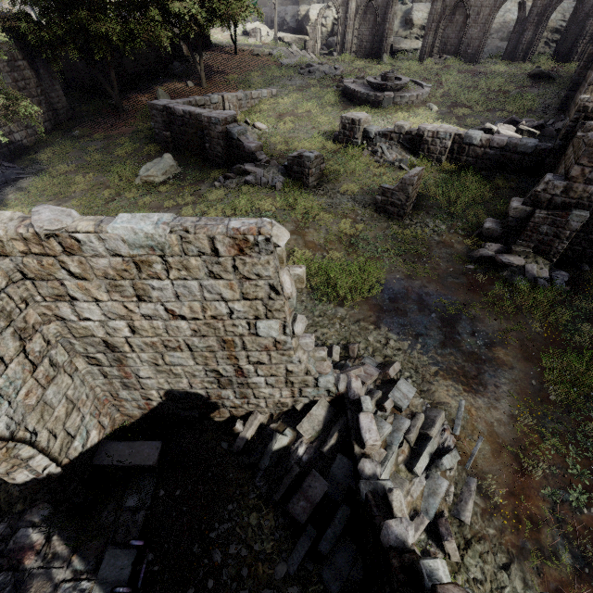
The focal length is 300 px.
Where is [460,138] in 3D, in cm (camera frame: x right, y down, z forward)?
(782, -751, 1410)

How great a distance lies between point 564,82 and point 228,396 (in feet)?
100

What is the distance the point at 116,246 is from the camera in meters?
3.94

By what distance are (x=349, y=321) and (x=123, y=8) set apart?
93.1ft

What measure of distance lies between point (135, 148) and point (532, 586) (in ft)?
78.8

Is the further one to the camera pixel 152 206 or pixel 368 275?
pixel 152 206

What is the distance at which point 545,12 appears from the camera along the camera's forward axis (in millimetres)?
23859

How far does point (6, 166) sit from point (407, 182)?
21.8 metres

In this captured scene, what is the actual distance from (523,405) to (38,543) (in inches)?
416

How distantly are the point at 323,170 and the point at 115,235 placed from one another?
12961mm

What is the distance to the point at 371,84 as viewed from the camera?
21.6 meters

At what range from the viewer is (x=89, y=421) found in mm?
5828

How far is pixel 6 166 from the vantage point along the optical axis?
1692cm

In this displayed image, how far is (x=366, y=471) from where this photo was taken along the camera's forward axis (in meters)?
5.23

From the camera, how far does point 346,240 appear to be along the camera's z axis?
38.5 ft

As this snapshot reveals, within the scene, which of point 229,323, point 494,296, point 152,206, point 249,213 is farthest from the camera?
point 152,206

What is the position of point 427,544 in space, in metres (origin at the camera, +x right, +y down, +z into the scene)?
(2.38, 4.49, 5.38)

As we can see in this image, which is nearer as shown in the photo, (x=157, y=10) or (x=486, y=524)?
(x=486, y=524)

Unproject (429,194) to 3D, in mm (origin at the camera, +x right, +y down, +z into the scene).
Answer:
(5970, -4597, 13312)

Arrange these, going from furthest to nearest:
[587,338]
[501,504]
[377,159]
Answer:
[377,159] > [587,338] > [501,504]

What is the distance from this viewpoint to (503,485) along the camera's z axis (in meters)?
6.03

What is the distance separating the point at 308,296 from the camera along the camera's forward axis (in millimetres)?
9867
